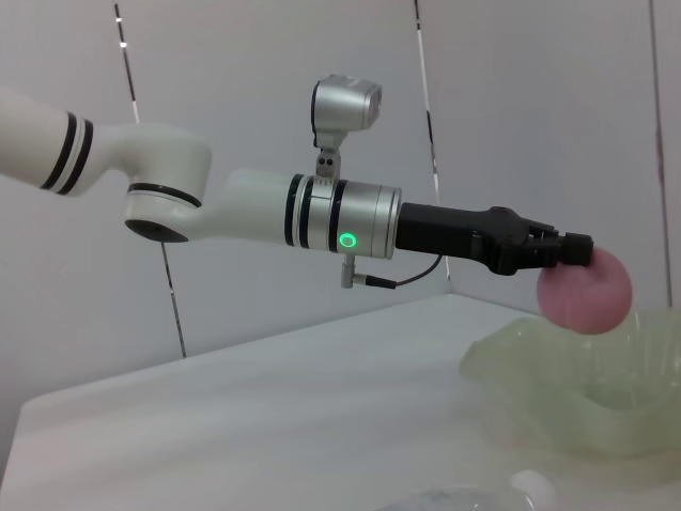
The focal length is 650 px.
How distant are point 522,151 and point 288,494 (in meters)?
0.48

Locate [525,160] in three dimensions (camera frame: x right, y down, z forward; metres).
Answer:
(0.214, -0.109, 0.748)

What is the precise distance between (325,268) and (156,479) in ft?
1.45

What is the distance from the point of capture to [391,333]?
819mm

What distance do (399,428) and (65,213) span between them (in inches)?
19.20

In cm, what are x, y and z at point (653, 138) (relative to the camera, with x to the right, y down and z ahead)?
(27.9, -10.4, 58.0)

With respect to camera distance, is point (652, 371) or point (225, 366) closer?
point (652, 371)

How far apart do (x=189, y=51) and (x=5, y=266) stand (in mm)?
336

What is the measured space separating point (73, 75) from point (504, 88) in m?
0.50

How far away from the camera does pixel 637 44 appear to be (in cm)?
57.4

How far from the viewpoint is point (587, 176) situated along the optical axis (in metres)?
0.67

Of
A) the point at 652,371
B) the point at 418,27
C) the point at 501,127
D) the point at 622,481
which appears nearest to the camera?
the point at 622,481

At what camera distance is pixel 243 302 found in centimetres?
87.0

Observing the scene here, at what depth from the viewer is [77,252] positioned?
0.79 metres

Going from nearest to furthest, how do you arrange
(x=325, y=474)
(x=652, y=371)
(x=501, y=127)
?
(x=325, y=474), (x=652, y=371), (x=501, y=127)

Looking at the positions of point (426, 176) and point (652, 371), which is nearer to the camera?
point (652, 371)

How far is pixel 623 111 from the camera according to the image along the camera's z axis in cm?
60.4

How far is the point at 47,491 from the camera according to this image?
521 mm

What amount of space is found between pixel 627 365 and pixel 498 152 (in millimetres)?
325

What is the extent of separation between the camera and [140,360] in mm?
830

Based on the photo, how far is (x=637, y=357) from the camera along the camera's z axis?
0.56m

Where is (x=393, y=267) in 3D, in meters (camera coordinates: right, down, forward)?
(0.078, 0.018, 0.942)

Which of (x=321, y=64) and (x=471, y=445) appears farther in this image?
(x=321, y=64)
